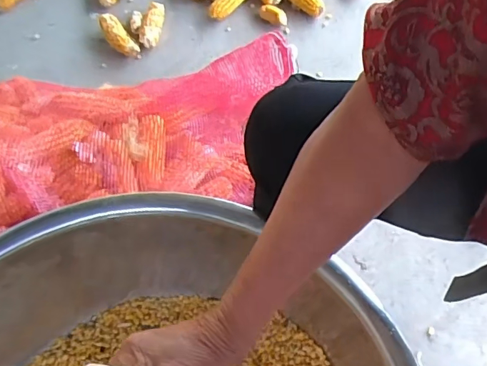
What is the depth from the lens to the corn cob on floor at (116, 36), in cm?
104.2
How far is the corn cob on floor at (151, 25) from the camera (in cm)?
105.7
